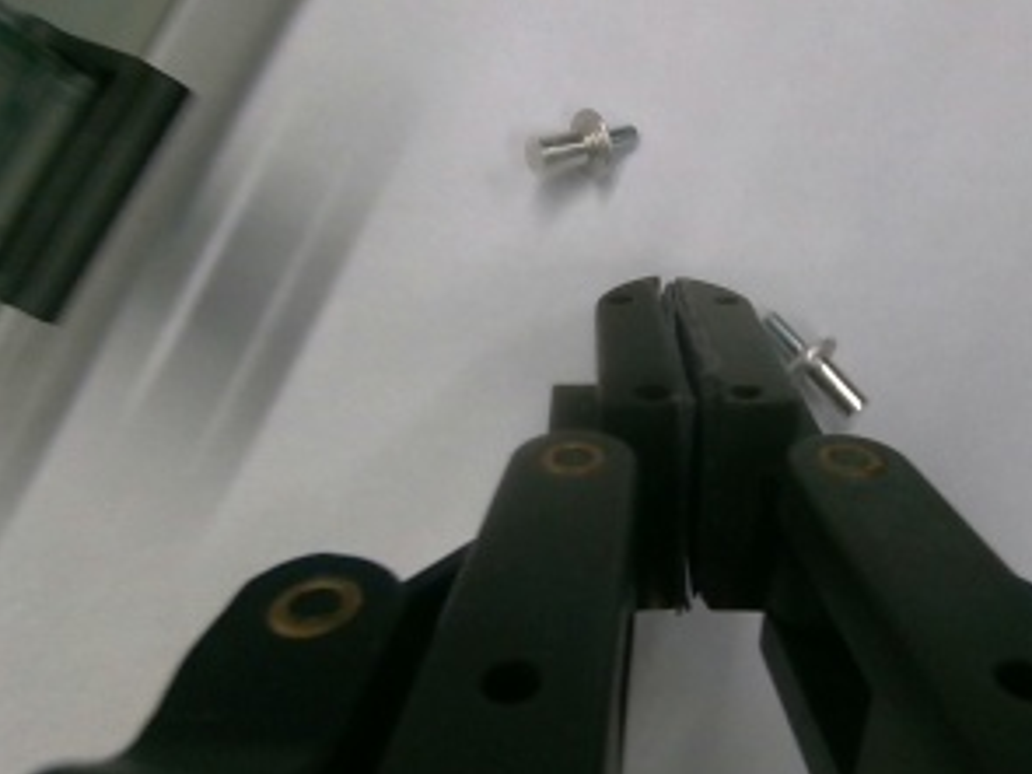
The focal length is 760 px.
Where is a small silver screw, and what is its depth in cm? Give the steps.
Pixel: (582, 148)
Edge pixels: (529, 141), (638, 141)
Size in the image = 638 − 529 = 109 px
True size ≈ 1.6 cm
Depth = focal length × true size / size in the image = 760 × 1.6 / 109 = 11.2 cm
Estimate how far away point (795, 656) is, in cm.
7.8
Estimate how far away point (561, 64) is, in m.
0.111
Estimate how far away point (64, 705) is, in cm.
10.4
